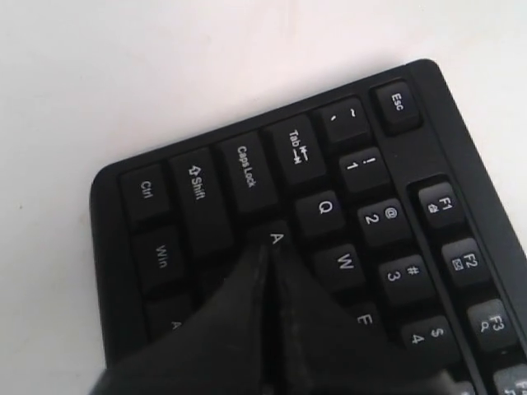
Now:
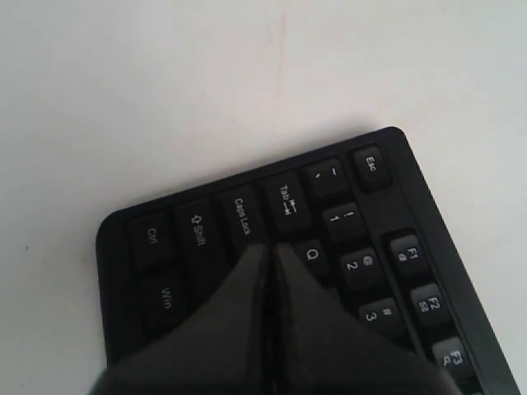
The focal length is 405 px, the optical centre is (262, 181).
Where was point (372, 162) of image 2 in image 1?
[399, 100]
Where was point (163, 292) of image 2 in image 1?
[158, 250]
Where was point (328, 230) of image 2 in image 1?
[345, 180]
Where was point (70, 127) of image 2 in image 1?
[61, 77]
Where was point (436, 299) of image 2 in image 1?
[472, 256]
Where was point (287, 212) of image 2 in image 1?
[297, 161]
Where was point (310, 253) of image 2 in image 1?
[322, 206]
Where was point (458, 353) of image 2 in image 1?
[499, 318]
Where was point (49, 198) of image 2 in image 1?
[42, 154]
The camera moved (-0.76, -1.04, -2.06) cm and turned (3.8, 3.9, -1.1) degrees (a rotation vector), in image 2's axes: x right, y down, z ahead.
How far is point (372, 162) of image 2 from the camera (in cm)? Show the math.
In image 1: (399, 100)
Lens distortion: small
Without the rotation = (399, 100) rotated by (-3.8, -3.9, 1.1) degrees = (369, 131)
Disparity in y = 131 - 162 = -31 px
Pixels from centre = 131 - 181 = -50 px
Depth = (focal length × move down - pixels from centre × move ahead) / disparity = (405 × (-1.04) - (-50) × (-2.06)) / (-31) = (-421.2 - 103) / (-31) = -524.2 / (-31) = 16.9 cm
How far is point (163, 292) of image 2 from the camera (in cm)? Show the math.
In image 1: (158, 250)
Lens distortion: small
Without the rotation = (158, 250) rotated by (-3.8, -3.9, 1.1) degrees = (125, 277)
Disparity in x = 125 - 163 = -38 px
Pixels from centre = 125 - 262 = -137 px
Depth = (focal length × move right - pixels from centre × move ahead) / disparity = (405 × (-0.76) - (-137) × (-2.06)) / (-38) = (-307.8 - 282.22) / (-38) = -590.02 / (-38) = 15.5 cm
